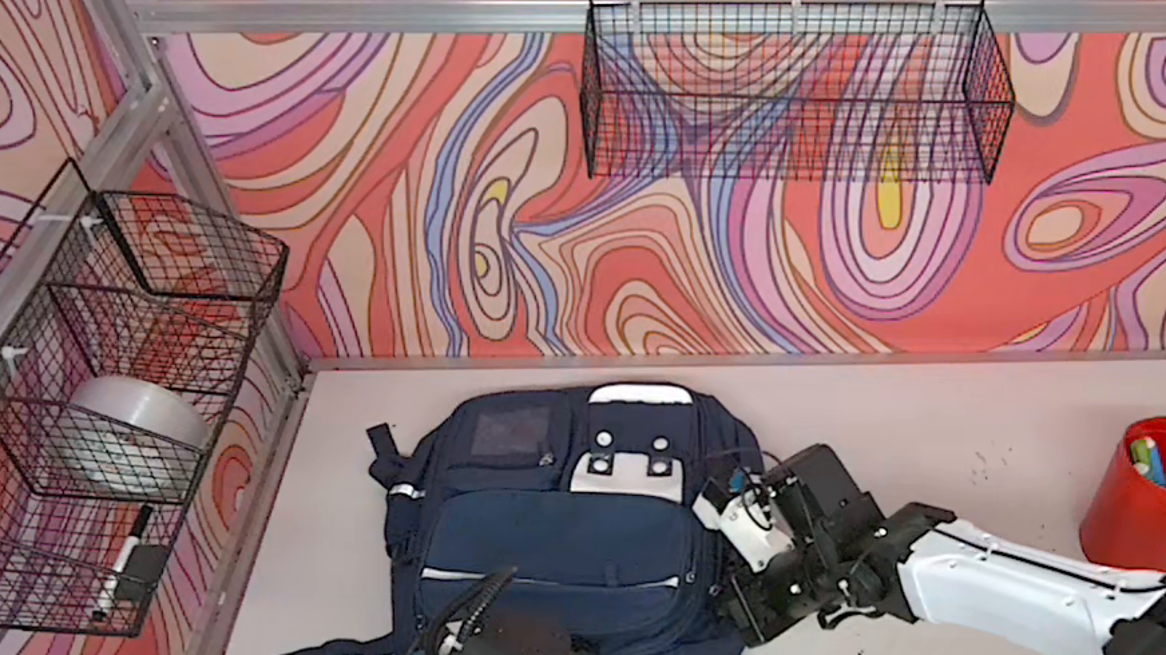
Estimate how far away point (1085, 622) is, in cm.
55.9
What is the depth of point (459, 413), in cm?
108.8
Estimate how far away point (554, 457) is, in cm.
100.1
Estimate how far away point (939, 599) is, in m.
0.669
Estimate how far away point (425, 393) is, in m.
1.285
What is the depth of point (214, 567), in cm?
108.8
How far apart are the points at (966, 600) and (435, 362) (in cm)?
84.7
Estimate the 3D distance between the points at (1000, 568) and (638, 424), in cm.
52.4
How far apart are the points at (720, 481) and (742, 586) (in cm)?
9.4
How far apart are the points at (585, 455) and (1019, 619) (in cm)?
51.4
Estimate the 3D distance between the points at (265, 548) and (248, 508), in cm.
11.2
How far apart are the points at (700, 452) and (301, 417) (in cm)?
50.9
